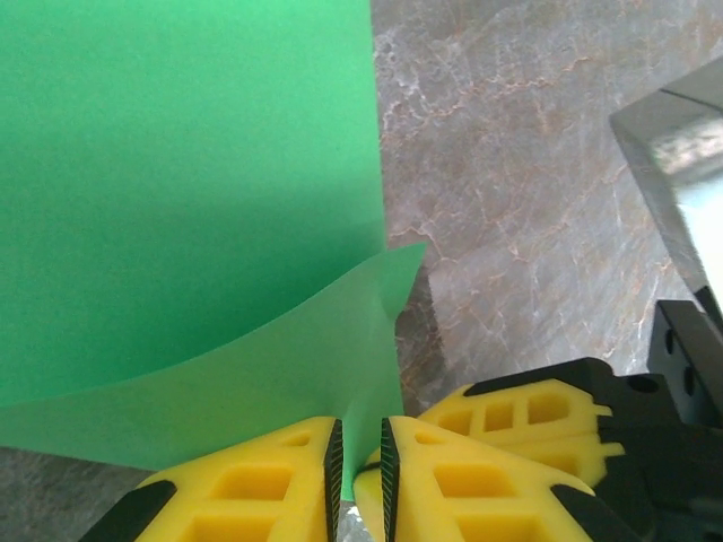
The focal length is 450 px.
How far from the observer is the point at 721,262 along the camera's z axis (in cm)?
6.2

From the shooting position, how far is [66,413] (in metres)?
0.064

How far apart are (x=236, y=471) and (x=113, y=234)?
43mm

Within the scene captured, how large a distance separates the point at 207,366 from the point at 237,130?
1.71 inches

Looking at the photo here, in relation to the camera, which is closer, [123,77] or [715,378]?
[123,77]

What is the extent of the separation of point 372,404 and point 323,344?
33mm

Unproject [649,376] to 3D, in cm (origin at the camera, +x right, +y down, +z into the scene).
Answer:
(7.0, 2.5, 10.6)

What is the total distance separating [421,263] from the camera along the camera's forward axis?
0.413 feet

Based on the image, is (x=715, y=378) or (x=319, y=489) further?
(x=715, y=378)

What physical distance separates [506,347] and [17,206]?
0.148m

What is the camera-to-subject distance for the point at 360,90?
101mm

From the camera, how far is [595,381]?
0.351ft

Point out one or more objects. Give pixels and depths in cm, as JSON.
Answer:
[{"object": "bench", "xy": [530, 168], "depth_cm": 15.5}]

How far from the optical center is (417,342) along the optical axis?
5.12 inches

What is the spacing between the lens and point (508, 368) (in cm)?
16.5

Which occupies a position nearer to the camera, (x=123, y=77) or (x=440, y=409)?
(x=123, y=77)

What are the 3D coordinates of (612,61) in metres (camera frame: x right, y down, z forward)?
(0.107, -0.088, 0.184)

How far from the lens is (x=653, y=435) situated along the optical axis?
8.7 centimetres
